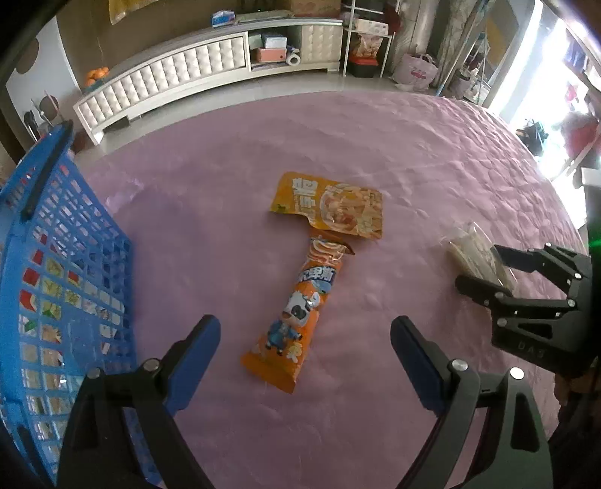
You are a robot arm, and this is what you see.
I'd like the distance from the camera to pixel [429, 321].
0.15 m
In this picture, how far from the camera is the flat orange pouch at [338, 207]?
0.19 m
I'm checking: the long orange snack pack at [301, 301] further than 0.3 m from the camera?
no
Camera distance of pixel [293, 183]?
0.20 m
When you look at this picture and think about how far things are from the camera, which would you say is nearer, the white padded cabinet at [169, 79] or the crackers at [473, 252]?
the crackers
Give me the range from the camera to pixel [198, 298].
0.16 m
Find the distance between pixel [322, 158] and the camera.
0.22 m
